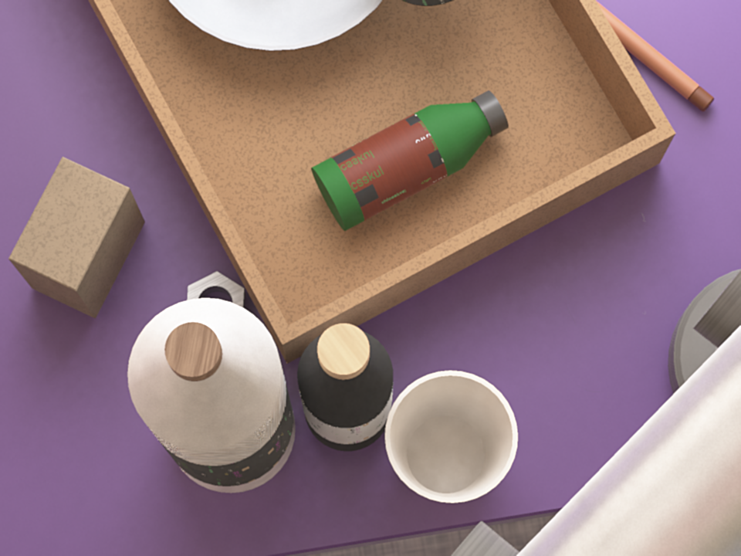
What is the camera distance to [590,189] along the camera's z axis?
1367mm

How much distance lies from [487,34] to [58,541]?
46.8 cm

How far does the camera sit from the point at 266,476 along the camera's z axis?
134.0 centimetres

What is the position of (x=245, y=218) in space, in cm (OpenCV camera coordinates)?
(-8.8, -4.2, 140.1)

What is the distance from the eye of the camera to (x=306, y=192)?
140.5 centimetres

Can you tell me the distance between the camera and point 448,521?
4.458ft

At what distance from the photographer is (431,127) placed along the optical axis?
1.363m

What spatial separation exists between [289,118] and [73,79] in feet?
0.516

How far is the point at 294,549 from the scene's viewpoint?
4.445ft

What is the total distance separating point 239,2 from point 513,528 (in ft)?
2.581

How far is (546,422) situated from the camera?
1.373 metres

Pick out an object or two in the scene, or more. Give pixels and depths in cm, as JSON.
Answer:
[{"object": "box", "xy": [78, 237], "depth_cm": 130.3}, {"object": "bottle", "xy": [346, 388], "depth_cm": 119.1}]

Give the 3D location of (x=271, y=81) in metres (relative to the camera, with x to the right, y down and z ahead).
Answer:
(-0.071, -0.140, 1.422)

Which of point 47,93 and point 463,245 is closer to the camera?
point 463,245

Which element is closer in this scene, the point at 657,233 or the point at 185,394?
the point at 185,394

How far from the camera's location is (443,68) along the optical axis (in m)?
1.424

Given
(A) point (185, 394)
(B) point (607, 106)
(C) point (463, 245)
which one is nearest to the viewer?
(A) point (185, 394)

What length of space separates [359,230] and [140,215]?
15.3 centimetres
